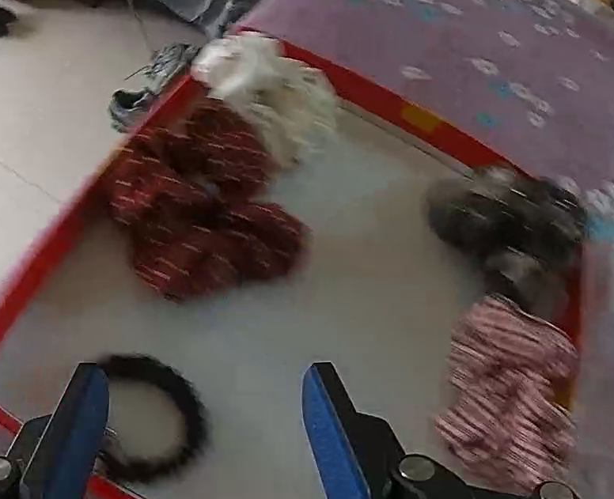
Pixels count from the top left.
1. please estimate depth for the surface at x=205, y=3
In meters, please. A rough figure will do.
Approximately 1.23 m
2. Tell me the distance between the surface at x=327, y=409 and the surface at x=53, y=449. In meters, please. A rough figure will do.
Approximately 0.06 m
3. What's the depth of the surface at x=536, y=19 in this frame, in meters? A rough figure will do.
Approximately 0.51 m
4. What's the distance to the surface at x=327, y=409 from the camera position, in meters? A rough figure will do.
Approximately 0.10 m
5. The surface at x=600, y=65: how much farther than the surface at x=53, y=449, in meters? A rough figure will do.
Approximately 0.43 m
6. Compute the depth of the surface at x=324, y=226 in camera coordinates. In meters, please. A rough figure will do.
Approximately 0.26 m
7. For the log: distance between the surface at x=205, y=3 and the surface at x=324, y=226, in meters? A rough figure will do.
Approximately 1.22 m
